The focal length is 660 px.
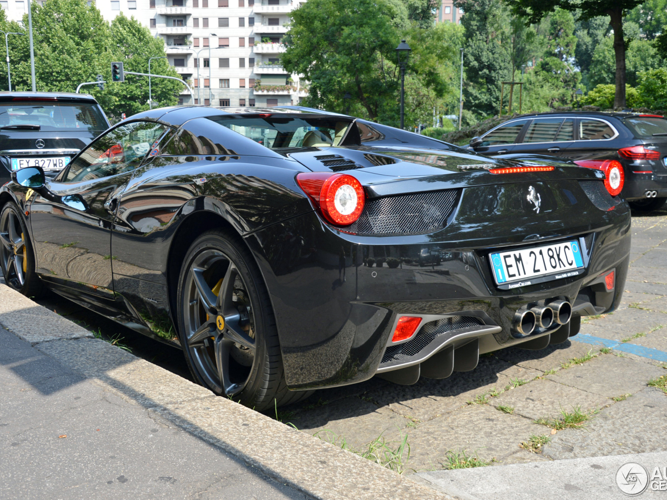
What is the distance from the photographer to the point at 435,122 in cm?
7276

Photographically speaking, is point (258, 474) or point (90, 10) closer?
point (258, 474)

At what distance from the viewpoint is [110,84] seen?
68235 millimetres

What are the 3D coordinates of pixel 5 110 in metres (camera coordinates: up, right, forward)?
(1.56, -3.65, 7.29)

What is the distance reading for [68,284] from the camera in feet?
13.4

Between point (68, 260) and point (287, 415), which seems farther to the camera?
point (68, 260)

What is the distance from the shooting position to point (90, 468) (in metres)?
2.08

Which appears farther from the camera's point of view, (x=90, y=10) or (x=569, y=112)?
(x=90, y=10)

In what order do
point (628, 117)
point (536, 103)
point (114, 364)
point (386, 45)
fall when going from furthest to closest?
1. point (536, 103)
2. point (386, 45)
3. point (628, 117)
4. point (114, 364)

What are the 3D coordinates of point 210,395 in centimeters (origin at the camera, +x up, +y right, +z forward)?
(-58, -49, 262)

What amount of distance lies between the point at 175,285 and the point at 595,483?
1939 millimetres

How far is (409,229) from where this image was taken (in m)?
2.40

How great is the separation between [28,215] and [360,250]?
320 cm

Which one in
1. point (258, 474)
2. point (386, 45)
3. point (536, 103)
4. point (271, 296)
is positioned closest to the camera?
point (258, 474)

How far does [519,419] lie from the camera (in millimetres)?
2661

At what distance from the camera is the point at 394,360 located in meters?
2.44

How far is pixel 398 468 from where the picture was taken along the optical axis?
2.17 metres

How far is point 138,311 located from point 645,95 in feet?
88.5

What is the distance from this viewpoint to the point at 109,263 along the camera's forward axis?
11.5ft

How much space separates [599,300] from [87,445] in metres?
2.33

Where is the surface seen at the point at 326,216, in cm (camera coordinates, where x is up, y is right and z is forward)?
(12, -2, 231)

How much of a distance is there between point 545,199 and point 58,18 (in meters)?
73.8

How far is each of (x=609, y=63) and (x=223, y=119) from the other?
73632mm
